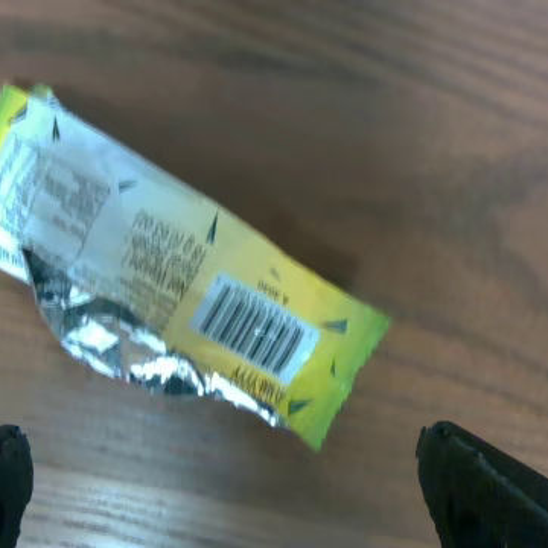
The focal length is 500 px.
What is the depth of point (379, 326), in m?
0.143
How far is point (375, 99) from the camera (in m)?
0.166
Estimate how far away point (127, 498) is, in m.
0.156
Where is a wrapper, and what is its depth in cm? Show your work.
Pixel: (165, 311)
Edge pixels: (93, 368), (208, 198)
Apparent size = sqrt((208 - 93)^2 + (368 - 198)^2) = 205 px
Actual size ≈ 5.6 cm
Distance = focal length * actual size / apparent size = 500 * 5.6 / 205 = 13.7 cm
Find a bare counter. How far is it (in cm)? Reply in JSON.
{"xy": [522, 137], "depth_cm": 17.0}
